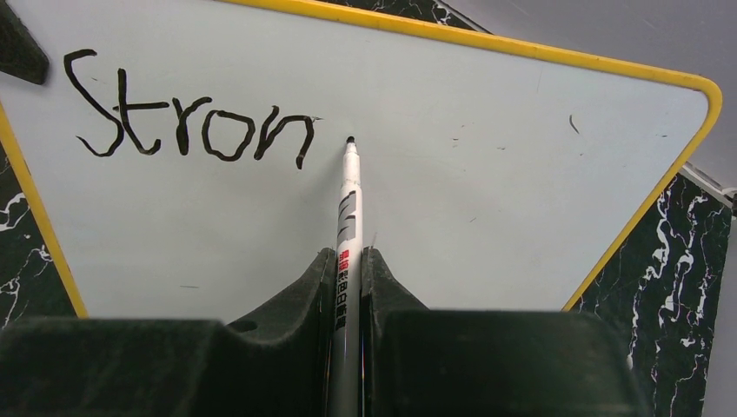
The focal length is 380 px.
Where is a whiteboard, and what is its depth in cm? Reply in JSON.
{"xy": [526, 139], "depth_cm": 19.2}
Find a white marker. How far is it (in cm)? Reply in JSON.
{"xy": [344, 380], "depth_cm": 10.1}
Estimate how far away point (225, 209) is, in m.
0.203
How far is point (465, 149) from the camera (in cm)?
19.3
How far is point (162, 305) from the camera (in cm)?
24.5
